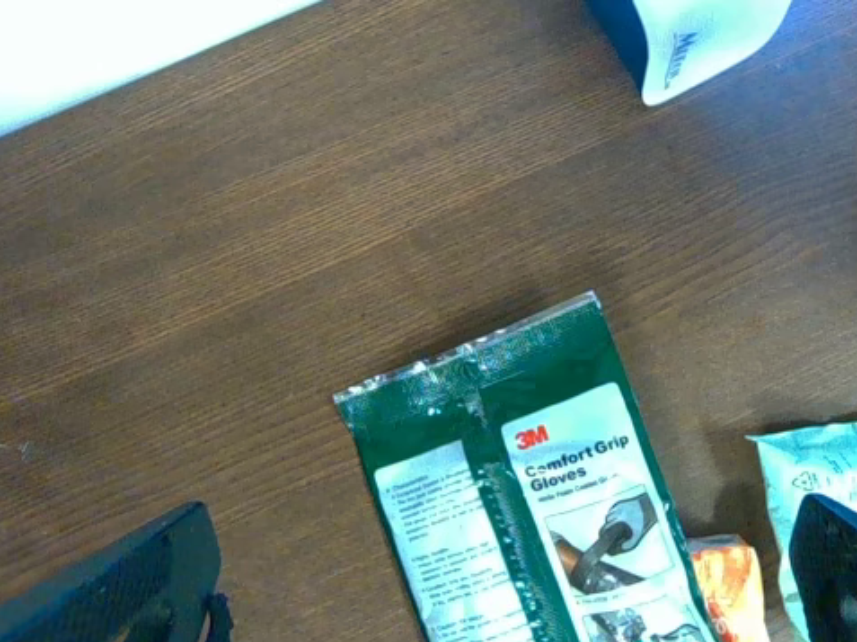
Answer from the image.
**Please find the distance between the pack at column 532, row 527 and the gripper's fingertips. Report lengths in m.**
0.186 m.

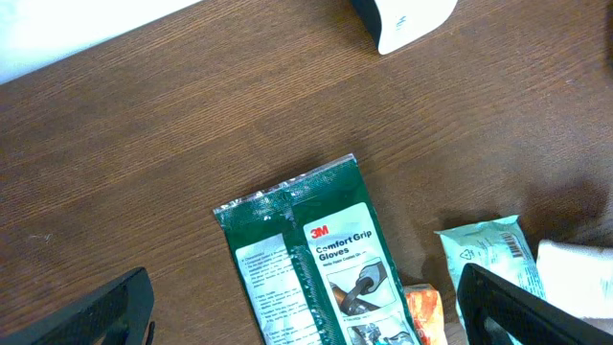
**Please find the distance between the pack at column 316, row 266 and the gripper's fingertips. Report lengths in m.**
0.183 m.

